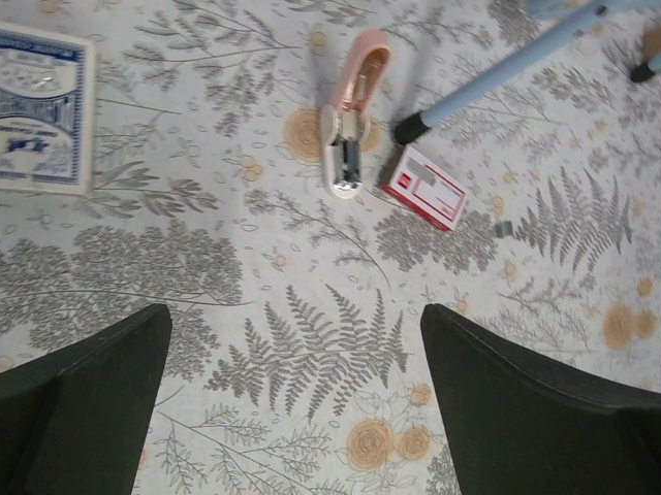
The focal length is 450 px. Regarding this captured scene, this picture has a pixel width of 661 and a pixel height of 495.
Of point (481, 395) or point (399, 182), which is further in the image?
point (399, 182)

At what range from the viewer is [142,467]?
0.900ft

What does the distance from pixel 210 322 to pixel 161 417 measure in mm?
68

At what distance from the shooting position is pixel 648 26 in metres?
0.473

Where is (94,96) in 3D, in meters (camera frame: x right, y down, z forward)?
(-0.145, -0.093, 0.263)

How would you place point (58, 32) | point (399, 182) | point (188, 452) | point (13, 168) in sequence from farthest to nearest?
point (399, 182) → point (188, 452) → point (58, 32) → point (13, 168)

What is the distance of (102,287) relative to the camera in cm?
26.6

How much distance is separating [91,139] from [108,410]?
20.0 cm

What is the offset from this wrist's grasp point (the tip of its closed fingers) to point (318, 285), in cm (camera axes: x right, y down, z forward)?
(0.2, 0.7, 17.6)

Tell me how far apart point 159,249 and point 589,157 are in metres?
0.401

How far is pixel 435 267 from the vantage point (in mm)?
366

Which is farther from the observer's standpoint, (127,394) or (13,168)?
(13,168)

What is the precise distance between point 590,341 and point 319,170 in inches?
12.58

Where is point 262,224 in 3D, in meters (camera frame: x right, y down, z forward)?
(-0.047, -0.016, 0.307)

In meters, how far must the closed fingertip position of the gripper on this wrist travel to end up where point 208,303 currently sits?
0.161

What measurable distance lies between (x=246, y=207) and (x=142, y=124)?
0.085 meters

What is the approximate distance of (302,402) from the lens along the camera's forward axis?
31.9cm

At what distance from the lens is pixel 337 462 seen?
0.331 m

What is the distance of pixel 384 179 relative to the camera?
340mm

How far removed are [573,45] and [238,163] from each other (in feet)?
1.136

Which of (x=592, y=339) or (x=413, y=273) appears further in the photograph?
(x=592, y=339)

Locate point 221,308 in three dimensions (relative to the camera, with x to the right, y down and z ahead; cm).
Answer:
(-7.4, 4.1, 29.5)

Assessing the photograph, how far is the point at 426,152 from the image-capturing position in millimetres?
362

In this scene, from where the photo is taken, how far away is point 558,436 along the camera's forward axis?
2.87 inches

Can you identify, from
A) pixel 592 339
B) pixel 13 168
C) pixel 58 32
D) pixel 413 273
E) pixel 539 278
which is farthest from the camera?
pixel 592 339

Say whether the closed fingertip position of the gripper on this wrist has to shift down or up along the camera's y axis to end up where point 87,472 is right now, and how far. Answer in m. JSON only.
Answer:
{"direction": "down", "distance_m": 0.026}

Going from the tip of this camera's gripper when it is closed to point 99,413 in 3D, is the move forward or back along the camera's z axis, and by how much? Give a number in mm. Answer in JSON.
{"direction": "back", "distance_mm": 56}
